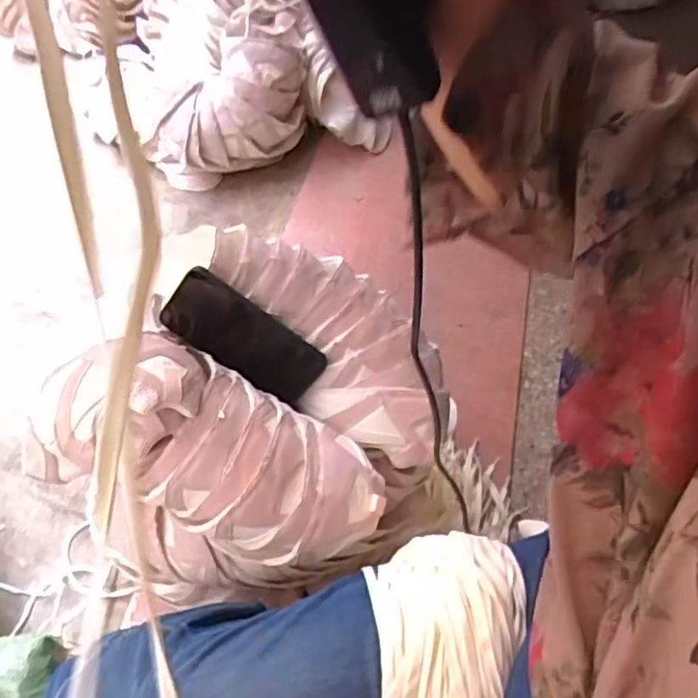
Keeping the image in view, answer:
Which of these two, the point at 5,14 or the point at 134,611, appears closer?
the point at 134,611

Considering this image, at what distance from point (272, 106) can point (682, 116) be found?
110.2 centimetres

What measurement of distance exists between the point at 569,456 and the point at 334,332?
380mm

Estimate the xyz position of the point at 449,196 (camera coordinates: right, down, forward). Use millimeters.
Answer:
(56, -85, 349)

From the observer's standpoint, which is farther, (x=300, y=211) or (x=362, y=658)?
(x=300, y=211)

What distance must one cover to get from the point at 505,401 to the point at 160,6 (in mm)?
1092

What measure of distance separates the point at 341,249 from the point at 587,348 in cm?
101.7

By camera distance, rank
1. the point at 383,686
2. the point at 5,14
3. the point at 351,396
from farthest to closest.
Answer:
1. the point at 5,14
2. the point at 351,396
3. the point at 383,686

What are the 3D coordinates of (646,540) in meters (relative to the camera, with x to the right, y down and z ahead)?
(0.133, 0.085, 0.279)

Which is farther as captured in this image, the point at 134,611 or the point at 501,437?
the point at 501,437

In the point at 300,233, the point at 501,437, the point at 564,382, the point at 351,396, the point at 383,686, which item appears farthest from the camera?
the point at 300,233

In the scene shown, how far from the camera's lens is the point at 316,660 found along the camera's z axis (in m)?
0.43

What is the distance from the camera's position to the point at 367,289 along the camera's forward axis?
0.70 meters

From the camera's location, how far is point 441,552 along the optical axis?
0.47m

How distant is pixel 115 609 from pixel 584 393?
80.4 centimetres

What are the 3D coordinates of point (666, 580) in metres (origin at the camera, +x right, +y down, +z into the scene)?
(0.123, 0.089, 0.241)

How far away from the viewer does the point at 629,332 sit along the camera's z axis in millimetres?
273

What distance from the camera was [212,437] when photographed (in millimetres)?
563

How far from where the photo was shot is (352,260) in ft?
4.26

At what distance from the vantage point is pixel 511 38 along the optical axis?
239 mm

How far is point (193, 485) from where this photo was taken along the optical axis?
56.3 cm

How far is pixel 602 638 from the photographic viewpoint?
297mm

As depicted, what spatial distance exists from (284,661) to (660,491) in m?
0.29
